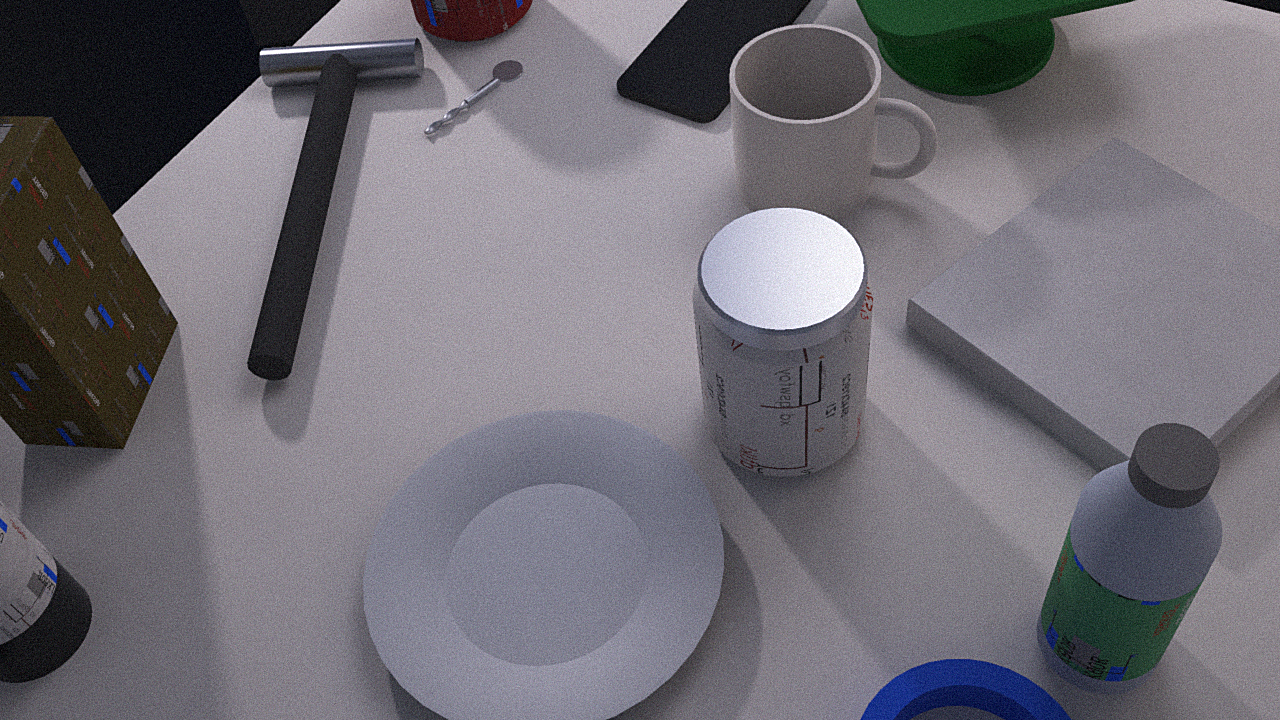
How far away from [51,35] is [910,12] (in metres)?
2.232

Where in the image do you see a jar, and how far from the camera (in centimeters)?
(783,340), 57.8 centimeters

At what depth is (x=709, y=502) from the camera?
64.7 centimetres

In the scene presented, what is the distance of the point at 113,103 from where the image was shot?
2.360 meters

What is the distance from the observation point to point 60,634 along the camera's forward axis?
2.082 ft

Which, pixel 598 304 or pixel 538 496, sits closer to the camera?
pixel 538 496

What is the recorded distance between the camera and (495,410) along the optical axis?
28.17 inches

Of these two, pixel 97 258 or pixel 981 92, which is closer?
pixel 97 258

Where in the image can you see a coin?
(508,71)

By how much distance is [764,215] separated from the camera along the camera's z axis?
0.618 m

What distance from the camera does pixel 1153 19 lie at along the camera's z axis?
0.860 metres

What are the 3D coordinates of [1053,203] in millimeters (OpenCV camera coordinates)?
(240, -91, 739)

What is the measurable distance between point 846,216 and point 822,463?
0.186m

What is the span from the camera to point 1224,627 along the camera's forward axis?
598mm

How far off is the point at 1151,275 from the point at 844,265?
0.214 m

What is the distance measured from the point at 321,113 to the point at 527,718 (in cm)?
44.7

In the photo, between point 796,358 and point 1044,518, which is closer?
point 796,358

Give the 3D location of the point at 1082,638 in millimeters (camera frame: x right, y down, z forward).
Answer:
(192, 121, 554)

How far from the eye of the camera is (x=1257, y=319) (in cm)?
67.6
